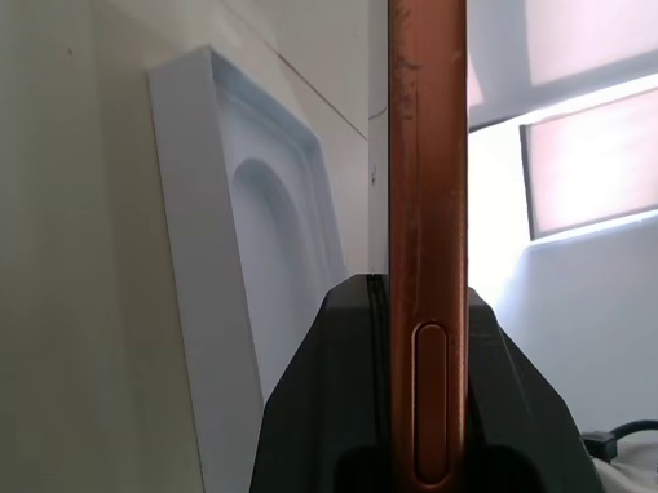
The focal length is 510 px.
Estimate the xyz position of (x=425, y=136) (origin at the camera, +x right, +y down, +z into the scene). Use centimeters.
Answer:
(1.2, -1.3, 6.1)

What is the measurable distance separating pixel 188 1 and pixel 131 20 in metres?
0.048

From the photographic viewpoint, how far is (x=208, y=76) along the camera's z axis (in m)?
0.176

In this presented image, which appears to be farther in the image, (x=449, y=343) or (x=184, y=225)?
(x=184, y=225)

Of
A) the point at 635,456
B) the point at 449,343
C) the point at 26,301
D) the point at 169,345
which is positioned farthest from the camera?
the point at 635,456

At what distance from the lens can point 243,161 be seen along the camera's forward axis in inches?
8.46

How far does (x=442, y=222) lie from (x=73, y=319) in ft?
0.306

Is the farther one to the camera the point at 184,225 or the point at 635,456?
the point at 635,456

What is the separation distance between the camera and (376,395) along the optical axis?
0.063 m

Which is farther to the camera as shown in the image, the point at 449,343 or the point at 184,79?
the point at 184,79

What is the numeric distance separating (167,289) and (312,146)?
0.148 m

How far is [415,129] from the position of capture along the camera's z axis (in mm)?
61

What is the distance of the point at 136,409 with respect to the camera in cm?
12.8

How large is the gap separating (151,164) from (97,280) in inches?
1.87

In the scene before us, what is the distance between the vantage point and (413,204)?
2.37 inches

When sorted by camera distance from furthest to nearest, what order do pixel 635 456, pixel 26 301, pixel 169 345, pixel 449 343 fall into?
pixel 635 456 > pixel 169 345 > pixel 26 301 > pixel 449 343

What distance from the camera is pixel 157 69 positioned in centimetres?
17.2

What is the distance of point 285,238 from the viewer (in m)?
0.237

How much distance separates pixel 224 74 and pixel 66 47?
0.072 metres

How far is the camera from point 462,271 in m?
0.060

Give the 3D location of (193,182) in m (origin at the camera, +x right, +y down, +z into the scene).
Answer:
(-0.044, -0.021, 0.167)

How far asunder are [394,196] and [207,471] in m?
0.118

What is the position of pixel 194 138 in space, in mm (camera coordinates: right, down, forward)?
(-44, -36, 170)
